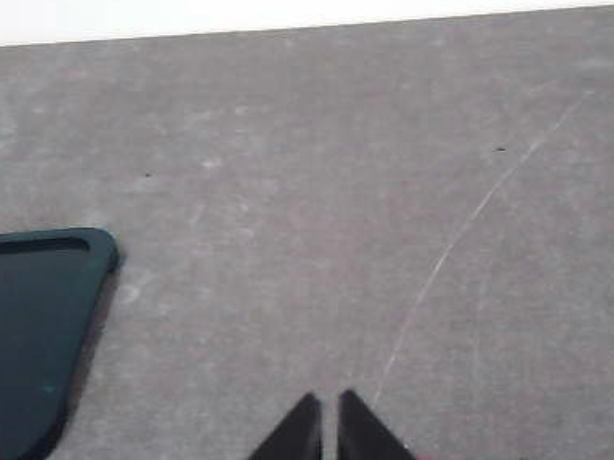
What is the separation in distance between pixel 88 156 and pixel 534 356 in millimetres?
318

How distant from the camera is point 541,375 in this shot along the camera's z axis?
286 mm

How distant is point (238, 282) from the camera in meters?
0.35

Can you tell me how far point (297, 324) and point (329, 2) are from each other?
1.432ft

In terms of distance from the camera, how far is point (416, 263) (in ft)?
1.17

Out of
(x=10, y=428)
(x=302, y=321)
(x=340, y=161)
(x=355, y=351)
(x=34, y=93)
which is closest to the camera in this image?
(x=10, y=428)

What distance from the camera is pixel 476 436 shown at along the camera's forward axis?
0.860 ft

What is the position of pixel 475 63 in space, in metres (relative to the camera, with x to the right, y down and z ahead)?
(0.137, -0.136, 0.588)

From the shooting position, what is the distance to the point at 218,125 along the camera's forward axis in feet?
1.68

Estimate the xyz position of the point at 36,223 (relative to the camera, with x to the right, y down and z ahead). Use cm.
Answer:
(-15.2, -0.4, 41.2)

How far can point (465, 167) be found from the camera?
43.8 centimetres

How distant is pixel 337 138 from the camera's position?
1.587 ft

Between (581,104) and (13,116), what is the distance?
411 millimetres

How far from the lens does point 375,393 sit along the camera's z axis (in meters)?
0.28

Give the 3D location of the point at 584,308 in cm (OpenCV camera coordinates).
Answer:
(12.4, 3.5, 32.0)

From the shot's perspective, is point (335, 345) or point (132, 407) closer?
point (132, 407)

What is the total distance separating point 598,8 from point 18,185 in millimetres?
543

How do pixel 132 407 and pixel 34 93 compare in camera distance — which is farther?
pixel 34 93

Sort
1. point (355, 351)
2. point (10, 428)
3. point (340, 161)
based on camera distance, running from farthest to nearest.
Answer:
point (340, 161) → point (355, 351) → point (10, 428)

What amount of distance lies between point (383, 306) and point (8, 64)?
470 millimetres

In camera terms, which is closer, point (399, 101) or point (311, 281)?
point (311, 281)

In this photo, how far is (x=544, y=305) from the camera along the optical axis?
323 mm

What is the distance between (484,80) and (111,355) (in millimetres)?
366
